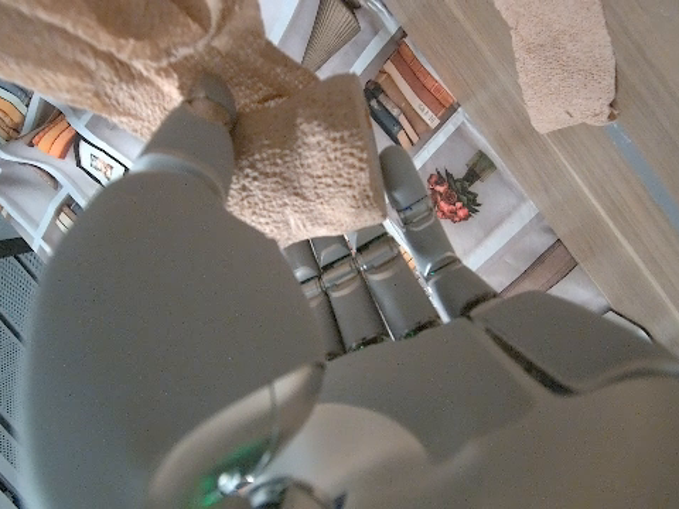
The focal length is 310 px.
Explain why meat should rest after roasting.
Resting lets the juices settle back through the meat, so less runs out when it is carved.
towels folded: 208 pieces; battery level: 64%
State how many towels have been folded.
208 towels have been folded.
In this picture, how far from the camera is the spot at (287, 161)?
11.0 cm
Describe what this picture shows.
A grey robotic hand grips a tan textured cloth above a surface printed with shelves of books and flowers, with another tan piece lying on wood-grain material nearby.
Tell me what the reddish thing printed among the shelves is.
A bunch of red flowers
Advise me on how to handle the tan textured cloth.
Pinch it firmly but gently between thumb and fingers, and keep the loose part from snagging as you lift it.
